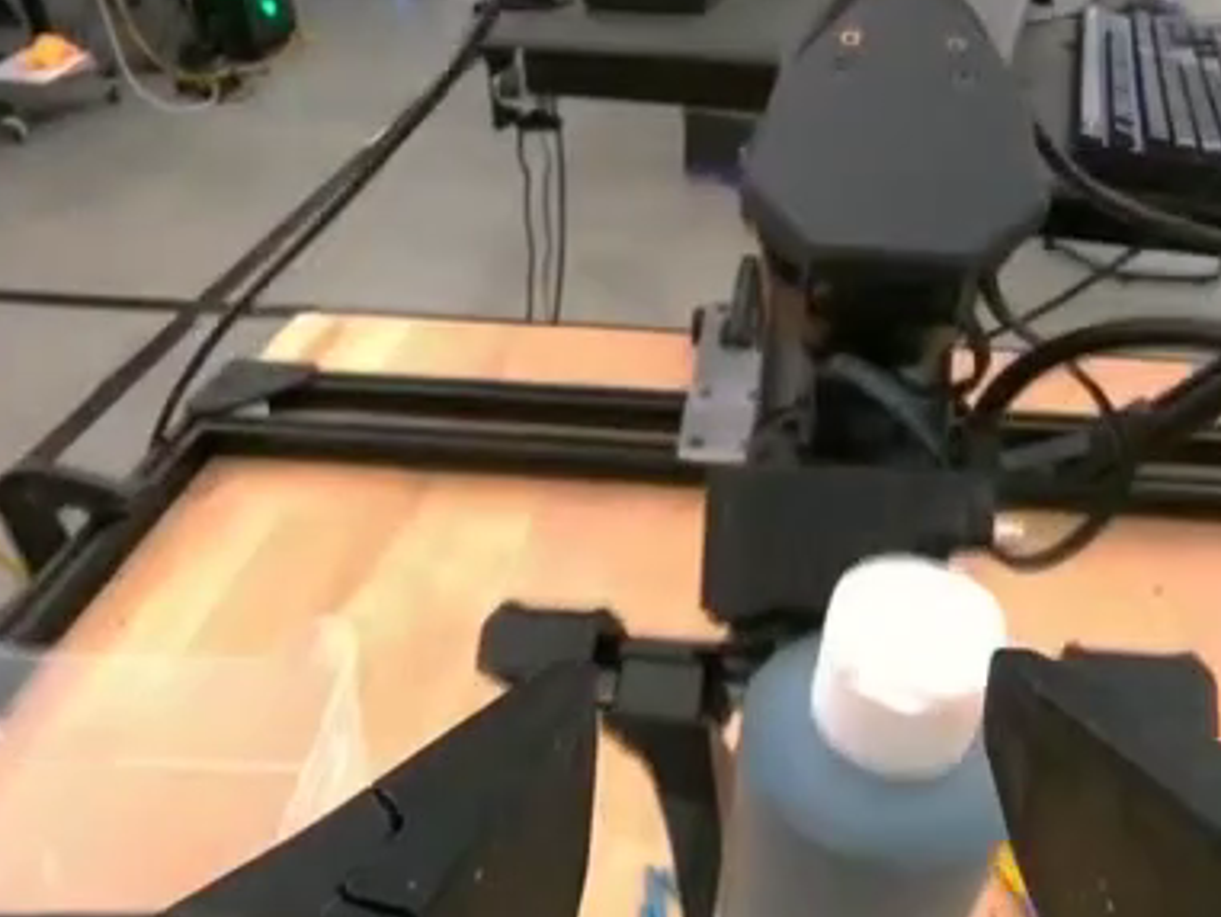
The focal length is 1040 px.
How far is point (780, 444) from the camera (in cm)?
27.0
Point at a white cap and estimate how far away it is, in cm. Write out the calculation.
Position in the image: (911, 626)
Opposite edges: (874, 769), (933, 563)
Size in the image = √((933 − 874)² + (769 − 563)²) = 214 px
Actual size ≈ 3.3 cm
Depth = focal length × actual size / size in the image = 1040 × 3.3 / 214 = 16.0 cm
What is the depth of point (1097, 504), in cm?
56.5
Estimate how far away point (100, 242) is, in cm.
298.8
